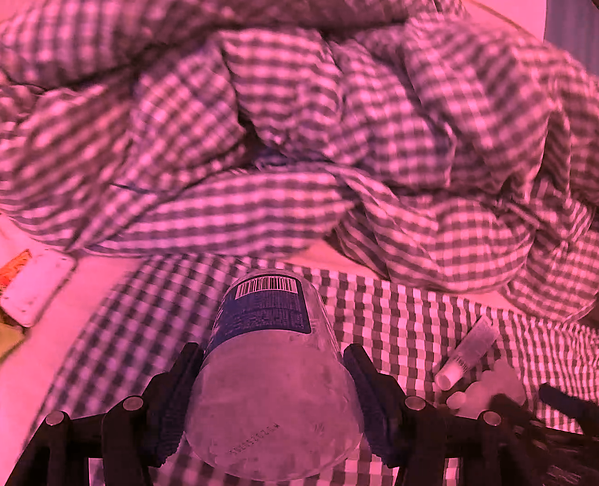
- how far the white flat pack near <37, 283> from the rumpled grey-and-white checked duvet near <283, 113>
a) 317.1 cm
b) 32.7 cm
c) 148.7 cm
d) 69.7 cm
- b) 32.7 cm
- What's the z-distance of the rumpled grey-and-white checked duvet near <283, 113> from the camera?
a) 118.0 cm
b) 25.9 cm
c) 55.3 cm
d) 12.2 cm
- b) 25.9 cm
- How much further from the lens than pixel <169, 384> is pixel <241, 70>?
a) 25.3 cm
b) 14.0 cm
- b) 14.0 cm
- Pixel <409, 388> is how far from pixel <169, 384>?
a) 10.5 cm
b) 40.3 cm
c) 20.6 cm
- c) 20.6 cm
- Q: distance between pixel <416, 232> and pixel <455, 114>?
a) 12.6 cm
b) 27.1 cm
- a) 12.6 cm
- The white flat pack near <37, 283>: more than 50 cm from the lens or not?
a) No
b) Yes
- a) No
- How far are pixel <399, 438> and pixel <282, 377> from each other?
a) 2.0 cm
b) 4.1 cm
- b) 4.1 cm
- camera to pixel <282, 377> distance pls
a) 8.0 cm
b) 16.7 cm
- a) 8.0 cm
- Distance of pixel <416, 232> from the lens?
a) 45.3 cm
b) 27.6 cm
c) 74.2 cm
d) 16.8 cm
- b) 27.6 cm
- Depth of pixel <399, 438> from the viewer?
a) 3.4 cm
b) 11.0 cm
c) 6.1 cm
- c) 6.1 cm
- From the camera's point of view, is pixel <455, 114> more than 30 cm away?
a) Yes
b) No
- b) No
